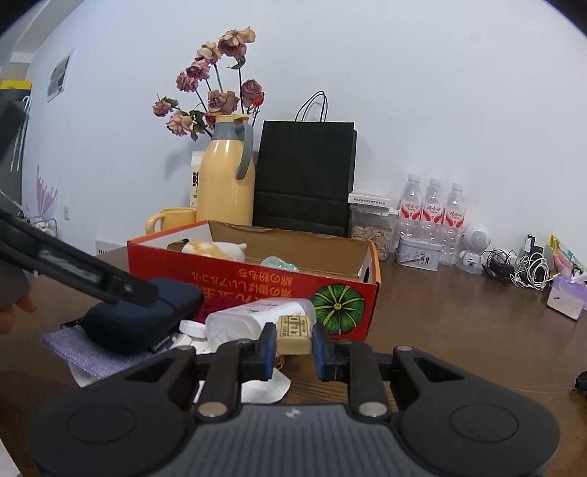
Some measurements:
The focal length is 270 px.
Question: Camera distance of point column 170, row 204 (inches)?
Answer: 37.2

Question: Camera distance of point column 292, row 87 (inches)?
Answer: 27.7

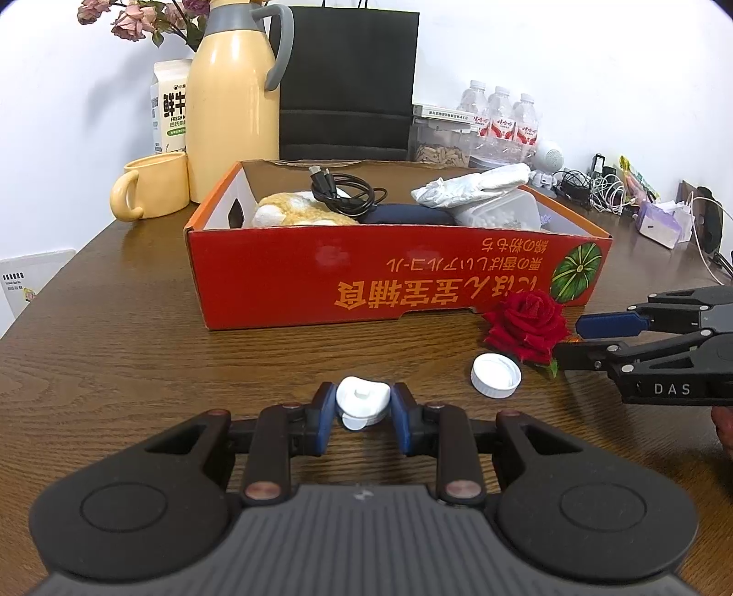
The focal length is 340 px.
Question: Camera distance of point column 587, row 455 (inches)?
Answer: 2.5

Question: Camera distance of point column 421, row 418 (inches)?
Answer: 4.2

